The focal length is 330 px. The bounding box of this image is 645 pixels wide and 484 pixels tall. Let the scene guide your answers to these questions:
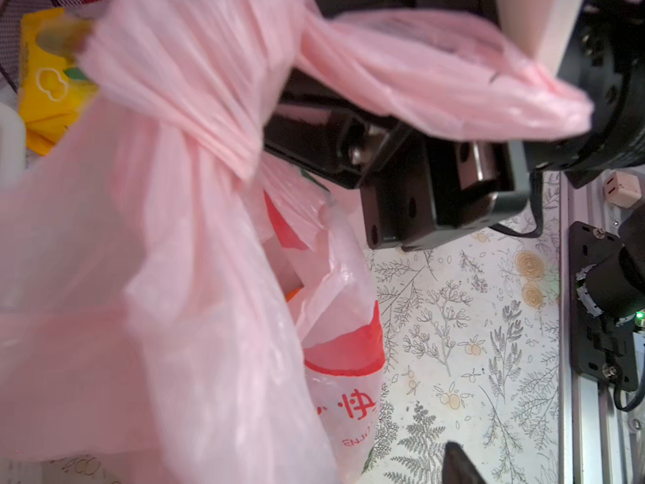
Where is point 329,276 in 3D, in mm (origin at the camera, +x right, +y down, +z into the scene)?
(3, 13, 127)

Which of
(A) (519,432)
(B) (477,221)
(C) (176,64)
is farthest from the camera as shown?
(A) (519,432)

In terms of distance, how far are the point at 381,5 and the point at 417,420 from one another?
300mm

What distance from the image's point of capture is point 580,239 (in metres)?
0.390

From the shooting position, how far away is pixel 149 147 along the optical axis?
7.1 cm

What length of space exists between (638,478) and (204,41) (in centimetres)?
45.3

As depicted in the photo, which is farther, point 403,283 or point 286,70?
point 403,283

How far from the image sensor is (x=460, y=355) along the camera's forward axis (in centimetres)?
32.2

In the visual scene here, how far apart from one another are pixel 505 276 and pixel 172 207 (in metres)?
0.395

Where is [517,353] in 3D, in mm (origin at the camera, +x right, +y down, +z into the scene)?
(209, 112, 325)

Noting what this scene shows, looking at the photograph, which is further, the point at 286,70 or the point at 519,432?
the point at 519,432

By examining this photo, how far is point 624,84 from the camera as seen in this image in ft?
0.353

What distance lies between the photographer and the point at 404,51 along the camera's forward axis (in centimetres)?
7.6

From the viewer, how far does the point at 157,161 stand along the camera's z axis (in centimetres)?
7.0

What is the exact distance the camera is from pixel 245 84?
0.071m

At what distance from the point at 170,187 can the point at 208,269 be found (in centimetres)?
1.6

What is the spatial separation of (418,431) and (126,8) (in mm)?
320

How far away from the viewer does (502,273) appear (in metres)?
0.375

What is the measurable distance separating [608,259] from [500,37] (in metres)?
0.370

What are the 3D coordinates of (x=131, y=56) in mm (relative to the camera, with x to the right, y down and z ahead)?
(-33, -31, 68)

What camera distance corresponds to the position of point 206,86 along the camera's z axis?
0.070 metres

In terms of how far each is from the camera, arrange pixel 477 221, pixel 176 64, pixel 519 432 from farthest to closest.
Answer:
pixel 519 432 > pixel 477 221 > pixel 176 64

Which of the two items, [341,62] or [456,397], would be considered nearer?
[341,62]
